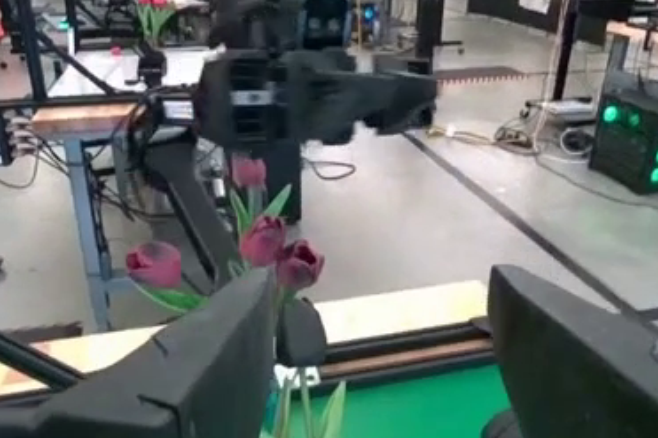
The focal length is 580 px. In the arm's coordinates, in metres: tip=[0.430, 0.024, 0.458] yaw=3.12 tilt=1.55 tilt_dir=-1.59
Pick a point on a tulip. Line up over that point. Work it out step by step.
Tulip: at (300, 261)
Spot straight below the gripper: below the picture
Error right in the picture ≈ -0.027 m
Error up in the picture ≈ 0.274 m
Picture right, in the arm's axes = (cos(yaw), sin(yaw)) = (cos(3.12), sin(3.12)) = (-1.000, 0.022)
Picture up, in the arm's axes = (-sin(yaw), cos(yaw)) = (-0.022, -1.000)
Move = error right × picture right + error up × picture up = -0.027 × (-1.000, 0.022) + 0.274 × (-0.022, -1.000) = (0.021, -0.275) m
Target = tip + move = (0.430, 0.024) + (0.021, -0.275) = (0.451, -0.251) m
Distance to move = √(0.021² + (-0.275)²) = 0.276 m
Already lined up (within 0.02 m)? 0.276 ≥ 0.02, so no
